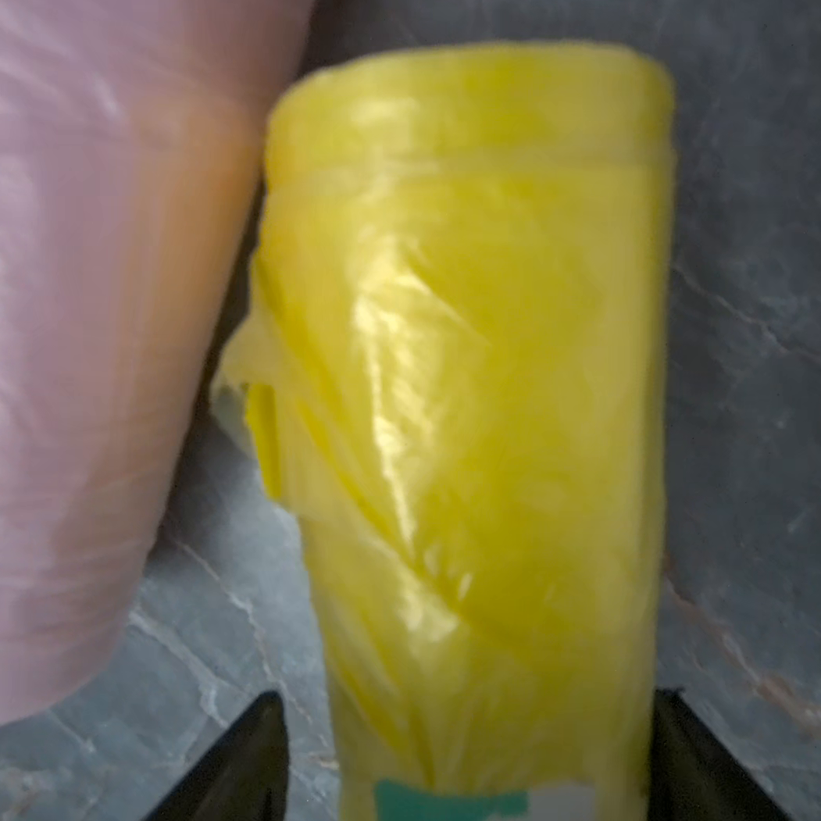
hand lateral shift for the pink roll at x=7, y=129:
Left 4.6 centimetres
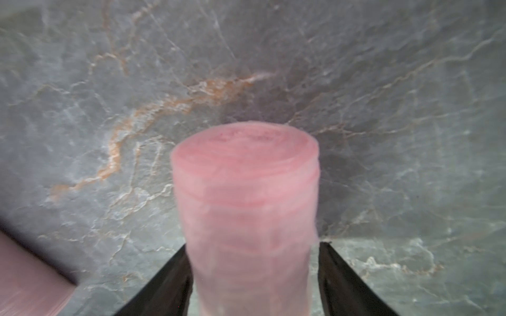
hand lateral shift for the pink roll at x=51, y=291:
Left 17.3 centimetres
